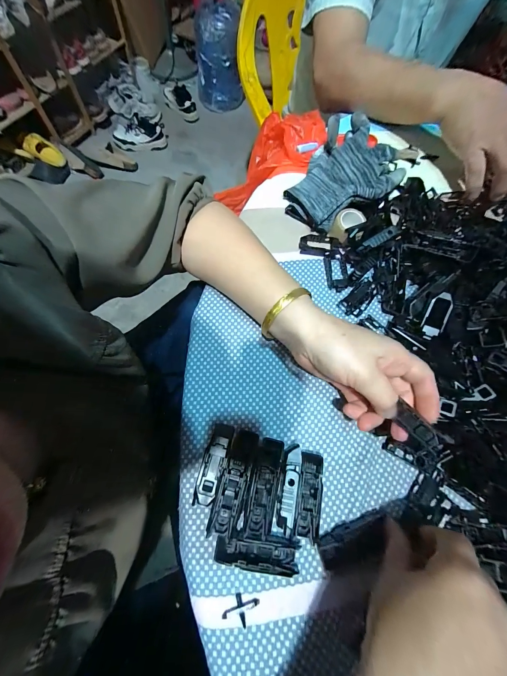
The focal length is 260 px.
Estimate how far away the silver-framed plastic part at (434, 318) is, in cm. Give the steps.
Edges: (446, 292), (427, 339)
Real span ≈ 5.2 cm
Apparent span = √((446 − 427)² + (339 − 292)²) = 51 px
Distance from the camera = focal length × real span ÷ apparent span = 260 × 5.2 ÷ 51 = 26.5 cm
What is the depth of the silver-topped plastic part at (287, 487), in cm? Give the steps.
Edges: (293, 446), (282, 538)
Real span ≈ 7.9 cm
Apparent span = √((293 − 282)² + (538 − 446)²) = 93 px
Distance from the camera = focal length × real span ÷ apparent span = 260 × 7.9 ÷ 93 = 22.1 cm
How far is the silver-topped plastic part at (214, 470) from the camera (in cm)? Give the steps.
Edges: (225, 424), (200, 505)
Real span ≈ 7.4 cm
Apparent span = √((225 − 200)² + (505 − 424)²) = 85 px
Distance from the camera = focal length × real span ÷ apparent span = 260 × 7.4 ÷ 85 = 22.6 cm
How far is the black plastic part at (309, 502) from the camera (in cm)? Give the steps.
Edges: (313, 452), (306, 538)
Real span ≈ 7.4 cm
Apparent span = √((313 − 306)² + (538 − 452)²) = 86 px
Distance from the camera = focal length × real span ÷ apparent span = 260 × 7.4 ÷ 86 = 22.4 cm
